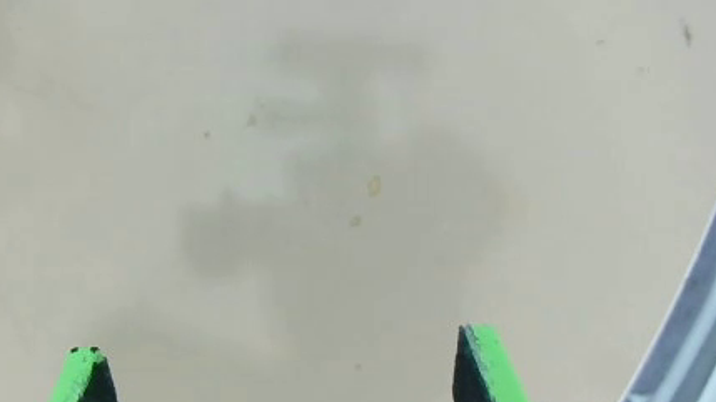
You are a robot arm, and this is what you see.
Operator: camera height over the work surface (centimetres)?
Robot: It's 33.3 centimetres up.
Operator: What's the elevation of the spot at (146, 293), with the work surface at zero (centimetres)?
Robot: It's 0.0 centimetres up.
